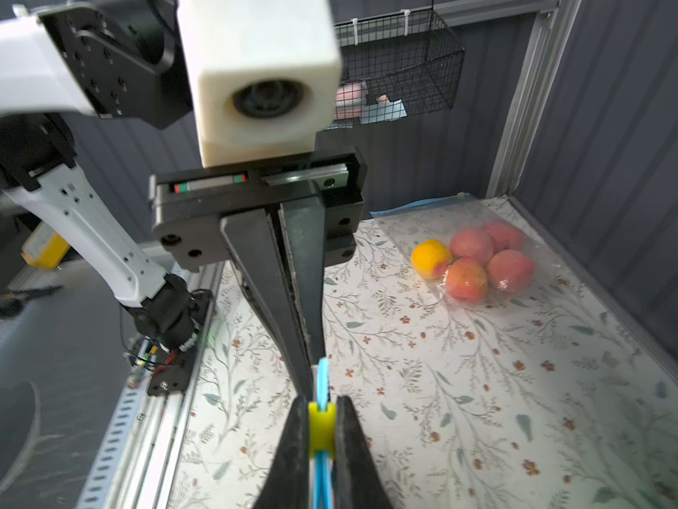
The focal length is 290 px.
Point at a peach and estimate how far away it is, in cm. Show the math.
Position in the image: (511, 267)
Edges: (503, 290), (516, 250)
Size in pixels = √((516 - 503)² + (290 - 250)²) = 42 px
Real size ≈ 7.0 cm
Distance = focal length × real size / size in pixels = 290 × 7.0 / 42 = 48.3 cm
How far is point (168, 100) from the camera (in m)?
0.171
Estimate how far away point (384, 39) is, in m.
0.524
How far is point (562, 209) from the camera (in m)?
0.581
